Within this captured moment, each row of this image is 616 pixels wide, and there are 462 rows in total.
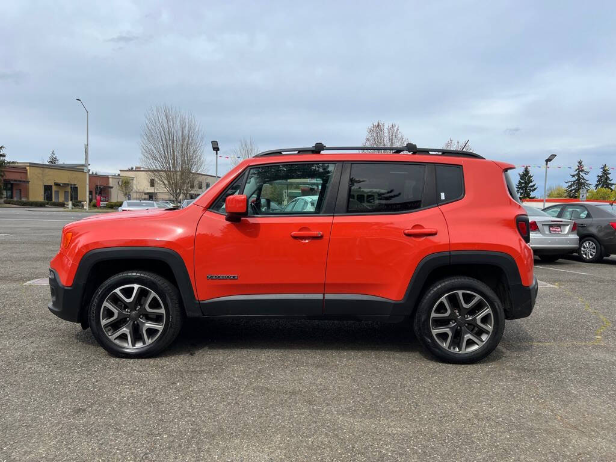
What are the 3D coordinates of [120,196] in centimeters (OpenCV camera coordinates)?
(-3354, -617, 7812)

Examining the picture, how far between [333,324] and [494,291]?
1.74 meters

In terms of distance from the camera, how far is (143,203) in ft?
75.8

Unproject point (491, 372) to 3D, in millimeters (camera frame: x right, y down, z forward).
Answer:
(1505, 1155, 3586)

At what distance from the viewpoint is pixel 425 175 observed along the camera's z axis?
3.83 metres

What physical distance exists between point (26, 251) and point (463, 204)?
10865mm

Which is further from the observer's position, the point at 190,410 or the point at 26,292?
the point at 26,292

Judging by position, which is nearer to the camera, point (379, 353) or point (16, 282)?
point (379, 353)

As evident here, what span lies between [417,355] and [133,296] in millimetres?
2520

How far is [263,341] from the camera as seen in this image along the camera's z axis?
4223 millimetres

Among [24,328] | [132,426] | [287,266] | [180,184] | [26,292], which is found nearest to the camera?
[132,426]

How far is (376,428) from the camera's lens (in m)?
2.68

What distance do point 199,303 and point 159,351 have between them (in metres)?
0.54

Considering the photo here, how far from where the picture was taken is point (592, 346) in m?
4.29

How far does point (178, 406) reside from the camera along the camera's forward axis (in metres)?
2.93

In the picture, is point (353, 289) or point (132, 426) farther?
point (353, 289)

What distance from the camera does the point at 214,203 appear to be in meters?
3.77

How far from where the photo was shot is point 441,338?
3.74m

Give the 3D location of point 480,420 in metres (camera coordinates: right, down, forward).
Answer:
(1.10, 1.21, 2.79)

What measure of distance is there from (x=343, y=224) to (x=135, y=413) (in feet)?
6.76

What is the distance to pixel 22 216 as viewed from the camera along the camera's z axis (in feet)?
93.9

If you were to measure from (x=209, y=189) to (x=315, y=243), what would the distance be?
1.05m

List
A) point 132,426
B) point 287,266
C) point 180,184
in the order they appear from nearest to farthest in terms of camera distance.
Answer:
point 132,426
point 287,266
point 180,184
